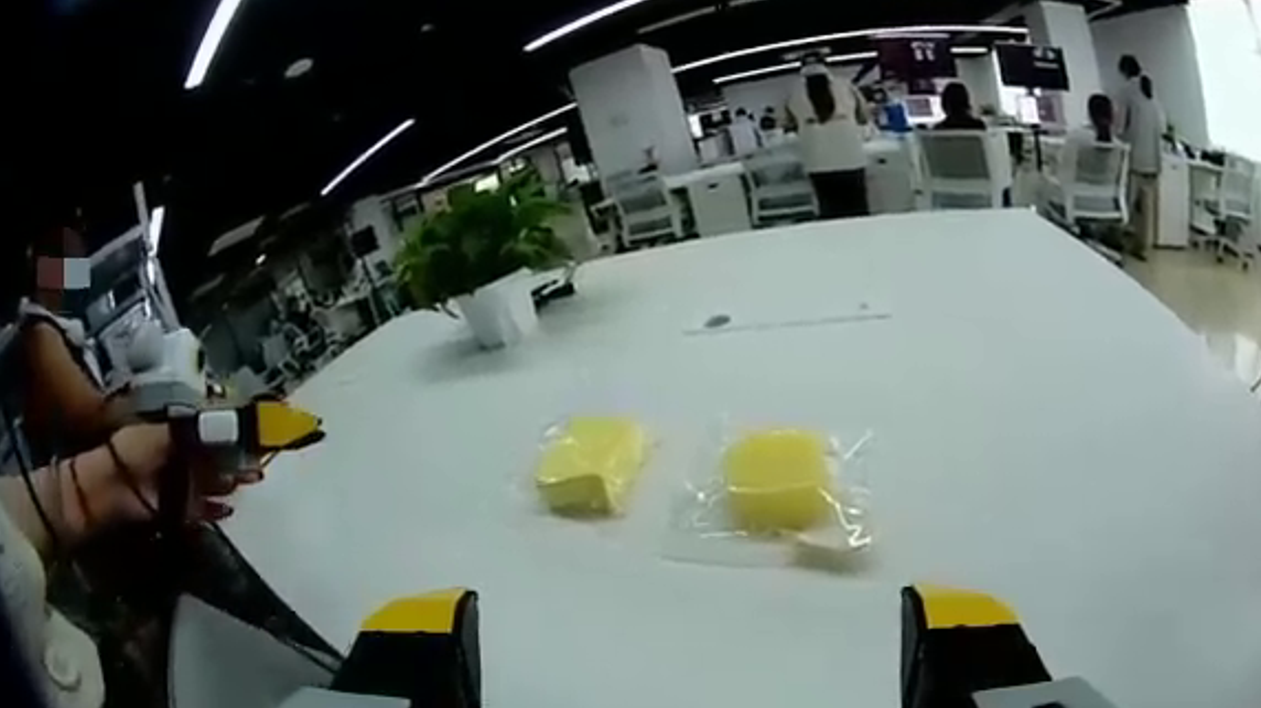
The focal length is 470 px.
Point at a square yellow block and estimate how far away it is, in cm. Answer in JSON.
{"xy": [774, 470], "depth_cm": 32.4}
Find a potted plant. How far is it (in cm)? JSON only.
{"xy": [470, 254], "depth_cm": 71.2}
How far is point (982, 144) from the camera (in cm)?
183.6
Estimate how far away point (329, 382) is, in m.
1.206
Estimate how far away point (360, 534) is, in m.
0.441
